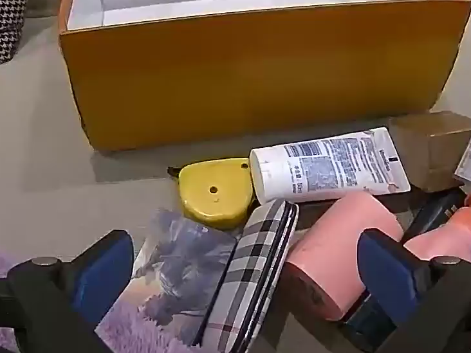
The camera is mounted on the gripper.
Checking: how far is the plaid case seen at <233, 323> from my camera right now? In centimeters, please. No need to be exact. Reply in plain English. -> The camera is separated from the plaid case seen at <233, 323> by 24 cm.
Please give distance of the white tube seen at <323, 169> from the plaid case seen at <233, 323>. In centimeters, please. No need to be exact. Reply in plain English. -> The Euclidean distance from the white tube seen at <323, 169> to the plaid case seen at <233, 323> measures 12 cm.
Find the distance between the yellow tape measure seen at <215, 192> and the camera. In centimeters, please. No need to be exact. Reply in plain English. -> The camera sees the yellow tape measure seen at <215, 192> at a depth of 32 cm.
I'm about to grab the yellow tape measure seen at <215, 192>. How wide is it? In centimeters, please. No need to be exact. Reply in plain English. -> The width across the yellow tape measure seen at <215, 192> works out to 5 cm.
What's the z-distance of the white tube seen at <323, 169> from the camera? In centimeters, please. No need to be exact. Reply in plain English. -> The estimated depth of the white tube seen at <323, 169> from the camera is 32 cm.
